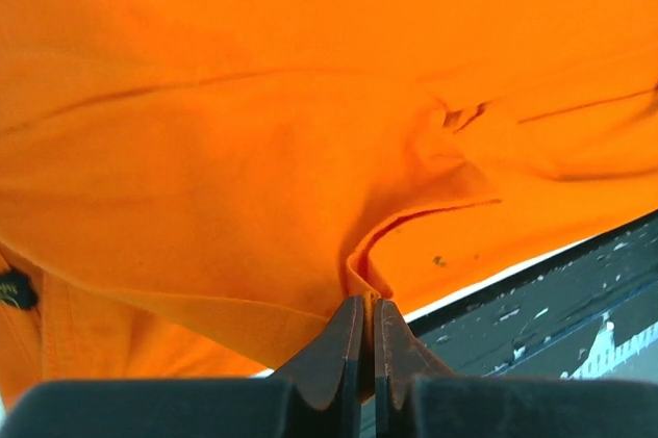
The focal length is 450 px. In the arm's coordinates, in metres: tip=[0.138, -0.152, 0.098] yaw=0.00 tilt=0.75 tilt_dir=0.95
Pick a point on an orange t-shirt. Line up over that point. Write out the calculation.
Orange t-shirt: at (245, 156)
Going straight down, the gripper lands at: (288, 247)
Offset right in the picture ~ -0.016 m
Offset up in the picture ~ 0.043 m
Picture right, in the arm's axes = (cos(yaw), sin(yaw)) = (cos(0.00), sin(0.00)) = (1.000, 0.000)
Picture up, in the arm's axes = (-sin(yaw), cos(yaw)) = (0.000, 1.000)
Move = offset right * picture right + offset up * picture up = -0.016 * (1.000, 0.000) + 0.043 * (0.000, 1.000) = (-0.016, 0.043) m
Goal = tip + move = (0.138, -0.152) + (-0.016, 0.043) = (0.122, -0.109) m
Distance to move = sqrt((-0.016)**2 + 0.043**2) = 0.046 m
Lined up before moving (within 0.02 m)? 0.046 >= 0.02, so no
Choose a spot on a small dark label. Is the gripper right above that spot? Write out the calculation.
Small dark label: at (5, 288)
Going straight down, the gripper lands at: (288, 247)
Offset right in the picture ~ -0.111 m
Offset up in the picture ~ -0.002 m
Picture right, in the arm's axes = (cos(yaw), sin(yaw)) = (cos(0.00), sin(0.00)) = (1.000, 0.000)
Picture up, in the arm's axes = (-sin(yaw), cos(yaw)) = (0.000, 1.000)
Move = offset right * picture right + offset up * picture up = -0.111 * (1.000, 0.000) + (-0.002) * (0.000, 1.000) = (-0.111, -0.002) m
Goal = tip + move = (0.138, -0.152) + (-0.111, -0.002) = (0.027, -0.154) m
Distance to move = sqrt((-0.111)**2 + (-0.002)**2) = 0.111 m
Lined up (within 0.02 m)? 0.111 >= 0.02, so no
